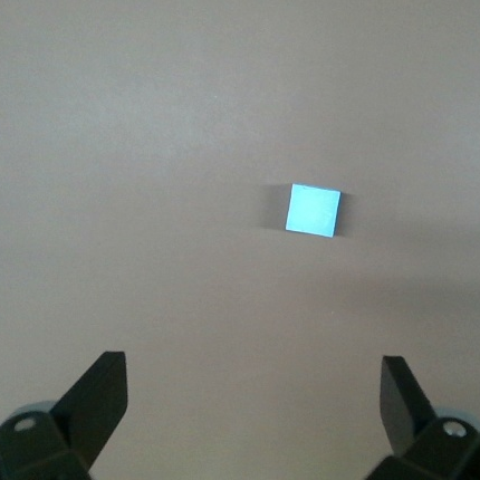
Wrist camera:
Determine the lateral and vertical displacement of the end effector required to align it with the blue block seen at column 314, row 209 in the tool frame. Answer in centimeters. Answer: 5.1 cm right; 3.8 cm up
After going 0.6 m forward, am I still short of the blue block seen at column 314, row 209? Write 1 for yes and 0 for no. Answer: 0
